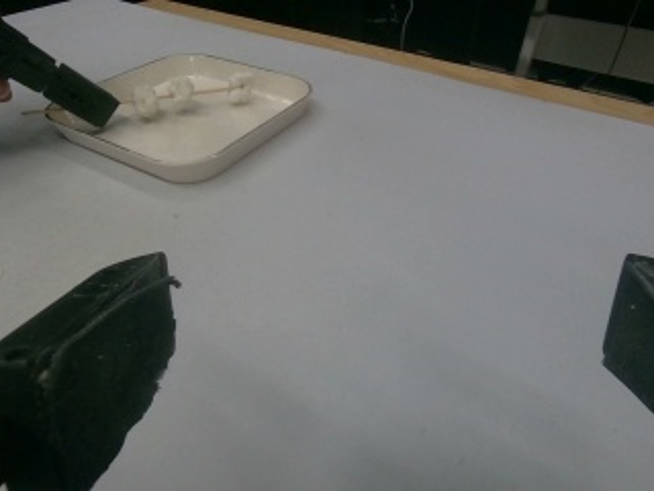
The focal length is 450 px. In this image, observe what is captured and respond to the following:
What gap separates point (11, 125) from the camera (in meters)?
0.34

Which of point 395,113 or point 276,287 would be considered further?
point 395,113

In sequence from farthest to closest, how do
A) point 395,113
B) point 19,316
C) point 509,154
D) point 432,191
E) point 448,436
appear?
point 395,113
point 509,154
point 432,191
point 19,316
point 448,436

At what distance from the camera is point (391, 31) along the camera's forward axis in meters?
1.82

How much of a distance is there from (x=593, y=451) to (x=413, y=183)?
0.571 ft

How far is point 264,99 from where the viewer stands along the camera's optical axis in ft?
1.21

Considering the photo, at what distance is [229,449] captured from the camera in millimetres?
157

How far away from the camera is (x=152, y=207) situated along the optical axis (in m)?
0.26

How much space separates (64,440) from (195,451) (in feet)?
0.35

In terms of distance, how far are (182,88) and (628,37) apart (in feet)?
5.23

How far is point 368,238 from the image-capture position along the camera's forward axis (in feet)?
0.79

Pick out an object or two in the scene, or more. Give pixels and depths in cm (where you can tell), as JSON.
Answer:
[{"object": "tray", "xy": [219, 150]}, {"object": "skewer", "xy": [201, 93], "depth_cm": 37.6}]

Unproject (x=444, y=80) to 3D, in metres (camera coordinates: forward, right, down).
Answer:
(0.406, 0.109, -0.152)

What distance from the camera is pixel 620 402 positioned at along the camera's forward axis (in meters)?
0.17

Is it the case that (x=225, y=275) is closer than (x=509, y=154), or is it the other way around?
(x=225, y=275)

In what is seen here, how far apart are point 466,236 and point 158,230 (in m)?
0.17

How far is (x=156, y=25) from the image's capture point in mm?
525

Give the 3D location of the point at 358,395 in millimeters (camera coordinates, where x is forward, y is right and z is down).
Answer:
(172, 12, 58)
